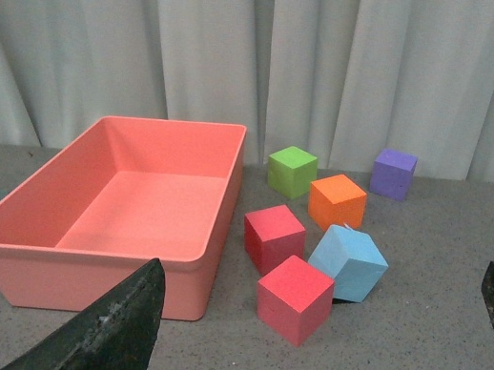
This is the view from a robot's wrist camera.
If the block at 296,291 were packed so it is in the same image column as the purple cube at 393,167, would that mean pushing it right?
yes

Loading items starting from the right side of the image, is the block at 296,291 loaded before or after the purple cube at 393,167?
after

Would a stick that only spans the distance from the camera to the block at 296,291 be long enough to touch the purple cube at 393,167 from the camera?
no

